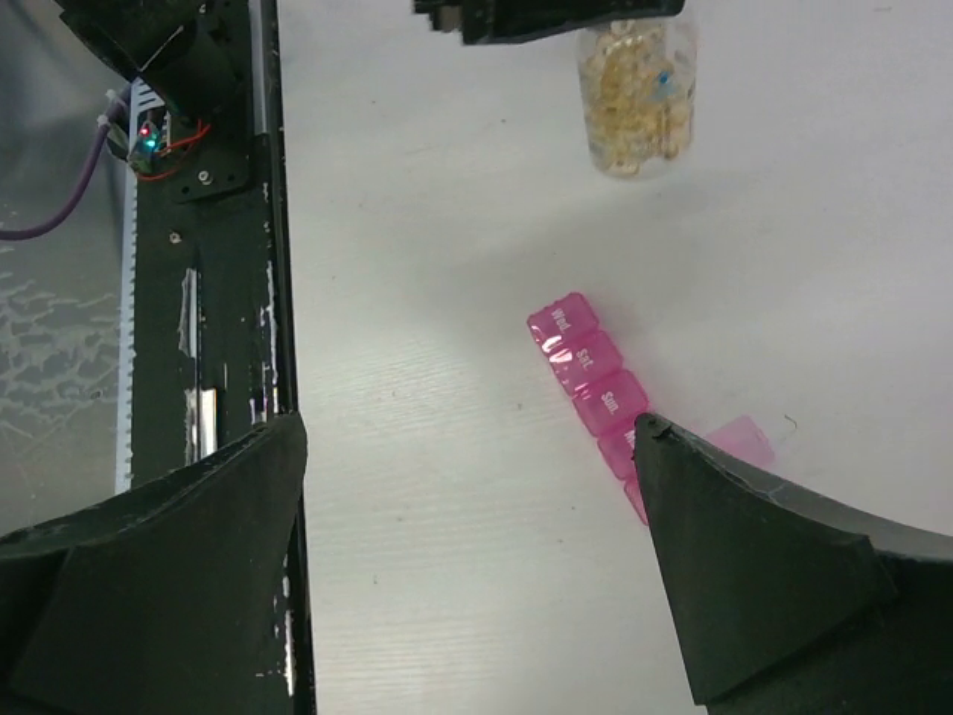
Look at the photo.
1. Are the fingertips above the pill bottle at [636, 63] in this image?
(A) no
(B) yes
A
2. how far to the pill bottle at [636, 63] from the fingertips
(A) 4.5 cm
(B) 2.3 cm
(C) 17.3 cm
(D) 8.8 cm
C
